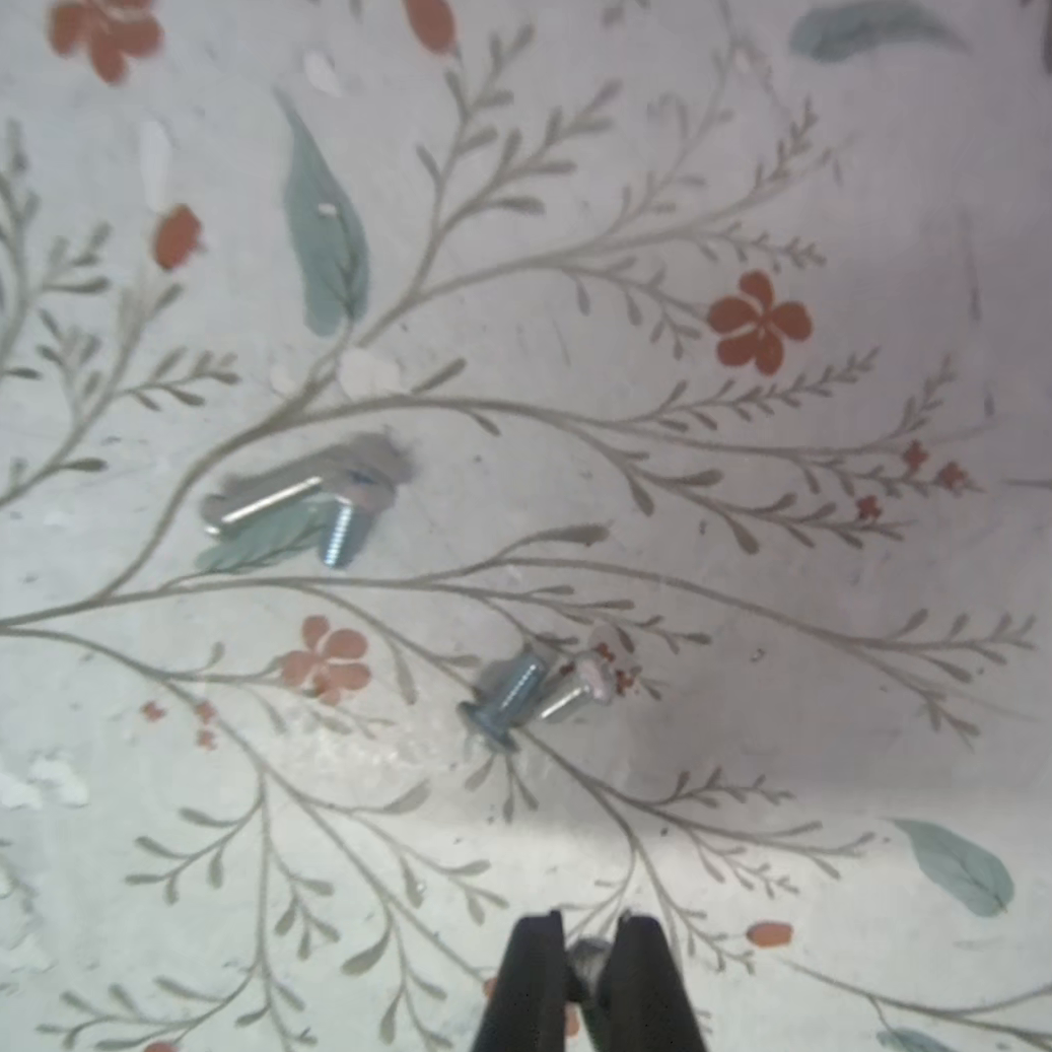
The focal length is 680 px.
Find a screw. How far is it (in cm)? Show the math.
Position in the image: (503, 708)
Edges: (482, 734), (518, 657)
Apparent span = sqrt((518 - 482)^2 + (734 - 657)^2) = 85 px
True span: about 1.5 cm
Distance from the camera = focal length * true span / apparent span = 680 * 1.5 / 85 = 12.0 cm
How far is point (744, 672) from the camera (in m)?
0.116
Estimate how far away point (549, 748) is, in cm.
12.1
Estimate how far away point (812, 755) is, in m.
0.119
